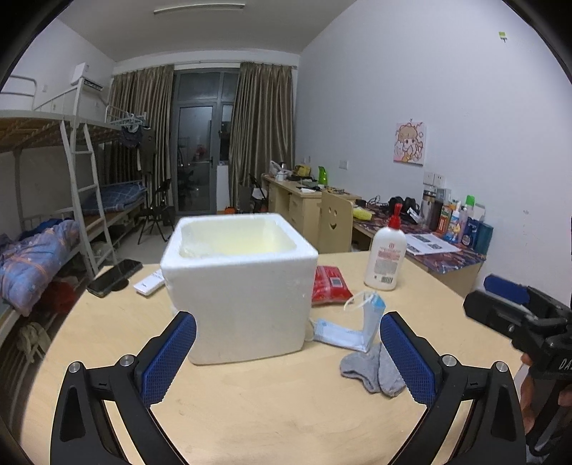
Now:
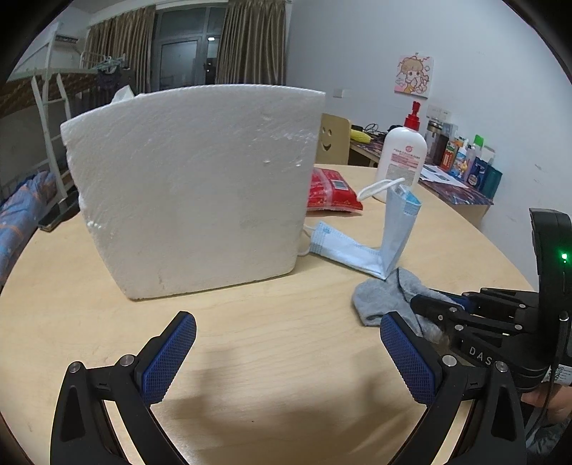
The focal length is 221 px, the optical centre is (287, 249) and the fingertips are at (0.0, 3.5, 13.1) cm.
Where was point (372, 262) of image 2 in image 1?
[357, 342]
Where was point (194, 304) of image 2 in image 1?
[237, 370]
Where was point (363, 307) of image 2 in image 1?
[345, 367]
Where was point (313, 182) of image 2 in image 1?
[316, 281]
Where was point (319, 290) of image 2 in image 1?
[318, 361]
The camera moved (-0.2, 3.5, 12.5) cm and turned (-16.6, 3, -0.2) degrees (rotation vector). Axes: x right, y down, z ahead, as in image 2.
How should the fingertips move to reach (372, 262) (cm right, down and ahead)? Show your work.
Same point in image 1: (357, 342)
Lens distortion: too large to triangulate
Estimated depth: about 22.3 cm
Right of the camera: about 9.1 cm
Down from the camera: about 1.4 cm
Offset = (right, down, depth) - fingertips = (9.1, 1.4, 22.3) - (0.0, 3.5, 13.1) = (9.1, -2.1, 9.2) cm
If I closed now, would that point be between the fingertips? no
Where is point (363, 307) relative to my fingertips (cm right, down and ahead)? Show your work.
Same point in image 1: (345, 367)
Lens distortion: too large to triangulate
Estimated depth: about 17.8 cm
Right of the camera: about 6.5 cm
Down from the camera: about 5.1 cm
Offset = (right, down, depth) - fingertips = (6.5, 5.1, 17.8) - (0.0, 3.5, 13.1) = (6.5, 1.6, 4.7) cm
If I closed now, would that point be between the fingertips? no
